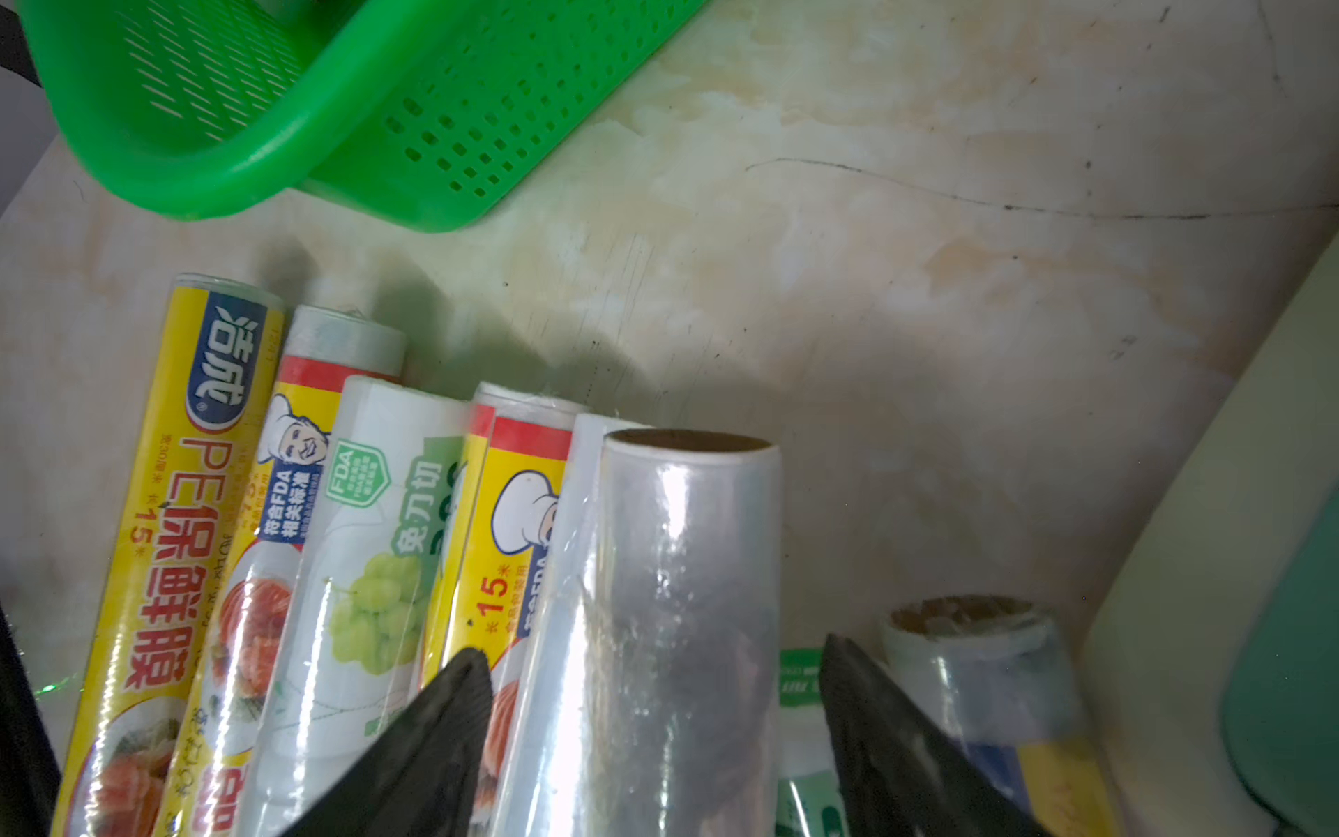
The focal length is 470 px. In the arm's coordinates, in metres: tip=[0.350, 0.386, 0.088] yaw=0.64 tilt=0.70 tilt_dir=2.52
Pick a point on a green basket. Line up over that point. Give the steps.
Green basket: at (435, 108)
Going straight down, the gripper lands at: (656, 669)
Error right in the image ≈ -0.070 m
Error up in the image ≈ 0.139 m
Image right, in the arm's axes = (cos(yaw), sin(yaw)) = (cos(0.64), sin(0.64)) = (0.802, 0.597)
Image up, in the arm's axes = (-sin(yaw), cos(yaw)) = (-0.597, 0.802)
Move = error right × image right + error up × image up = -0.070 × (0.802, 0.597) + 0.139 × (-0.597, 0.802) = (-0.139, 0.070) m
Target = tip + move = (0.350, 0.386) + (-0.139, 0.070) = (0.211, 0.456) m
Length of the move = √((-0.139)² + 0.070²) = 0.156 m
Lined up before the move (within 0.02 m)? 0.156 ≥ 0.02, so no
